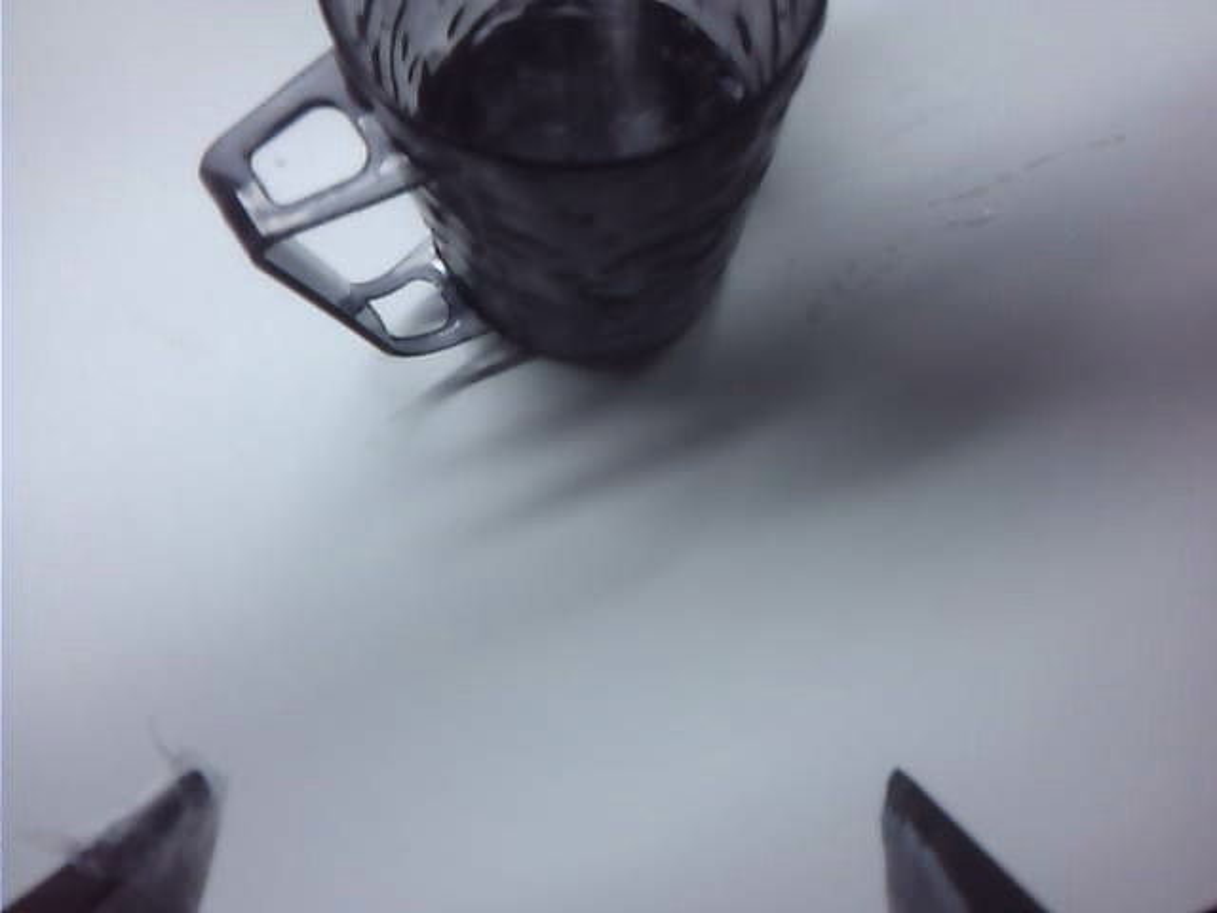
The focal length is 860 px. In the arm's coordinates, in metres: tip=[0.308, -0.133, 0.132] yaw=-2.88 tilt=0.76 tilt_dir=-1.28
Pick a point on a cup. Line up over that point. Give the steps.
Cup: at (592, 172)
Spot straight below the gripper: (591, 740)
Gap right in the image ≈ 0.002 m
Gap up in the image ≈ 0.081 m
Image right, in the arm's axes = (cos(yaw), sin(yaw)) = (cos(-2.88), sin(-2.88)) = (-0.966, -0.259)
Image up, in the arm's axes = (-sin(yaw), cos(yaw)) = (0.259, -0.966)
Move = gap right × image right + gap up × image up = 0.002 × (-0.966, -0.259) + 0.081 × (0.259, -0.966) = (0.019, -0.079) m
New position = tip + move = (0.308, -0.133) + (0.019, -0.079) = (0.327, -0.212) m
Length of the move = √(0.019² + (-0.079)²) = 0.081 m
Lined up before the move (within 0.02 m)? 0.081 ≥ 0.02, so no
